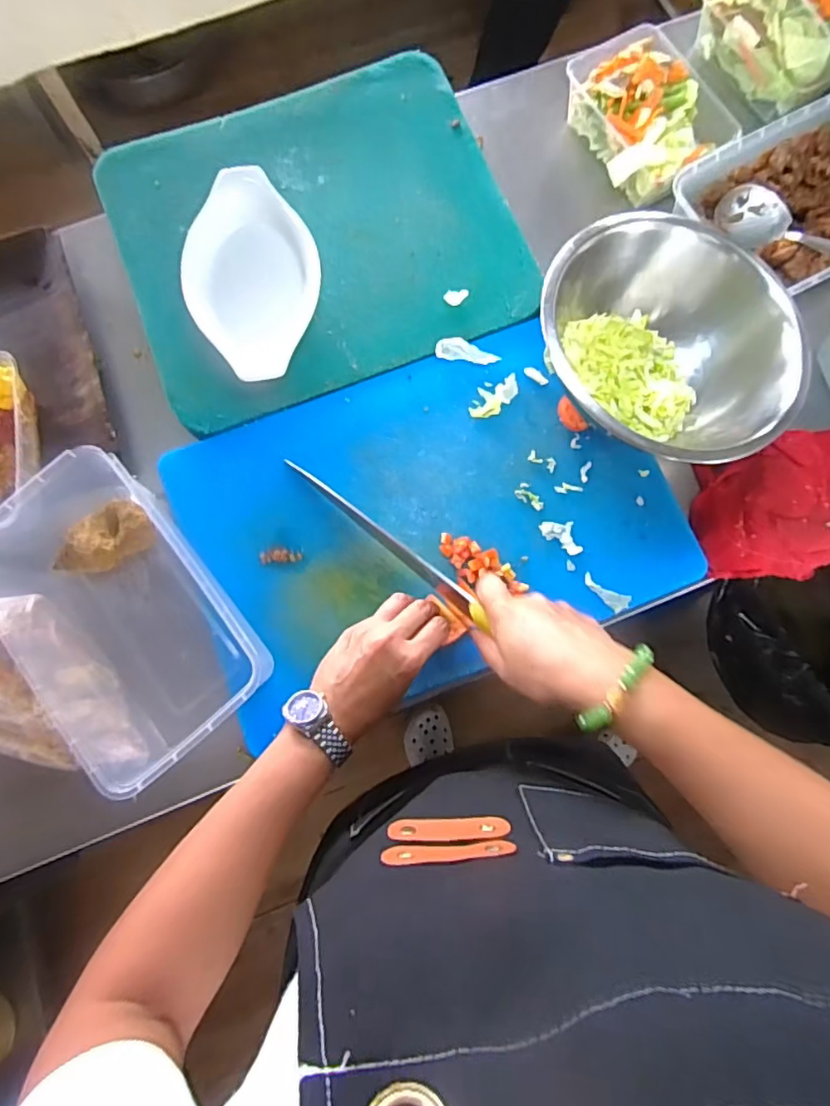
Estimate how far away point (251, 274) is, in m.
0.559
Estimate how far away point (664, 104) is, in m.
0.596
